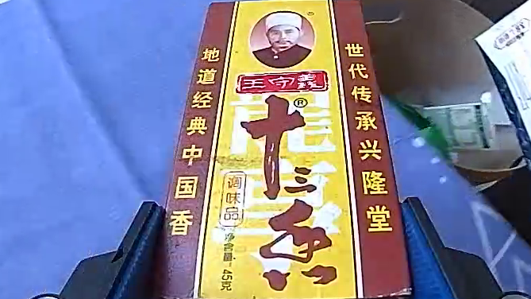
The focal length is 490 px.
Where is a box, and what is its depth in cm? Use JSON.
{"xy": [281, 234], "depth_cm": 10.2}
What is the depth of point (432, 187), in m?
0.255
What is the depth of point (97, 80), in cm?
24.7
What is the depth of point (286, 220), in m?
0.104
